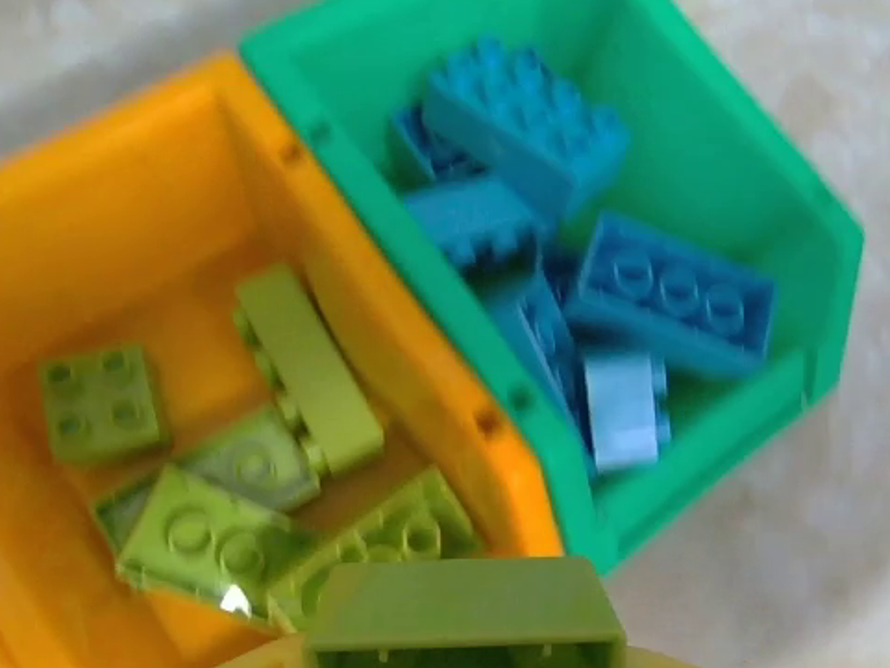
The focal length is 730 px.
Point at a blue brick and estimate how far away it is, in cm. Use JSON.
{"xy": [622, 382], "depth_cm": 21.5}
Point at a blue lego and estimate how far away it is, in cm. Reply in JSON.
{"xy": [496, 100], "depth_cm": 23.6}
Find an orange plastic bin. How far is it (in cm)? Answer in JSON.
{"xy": [117, 234], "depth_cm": 21.5}
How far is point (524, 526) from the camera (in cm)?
18.7
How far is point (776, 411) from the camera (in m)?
0.236
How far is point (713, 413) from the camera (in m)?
0.228
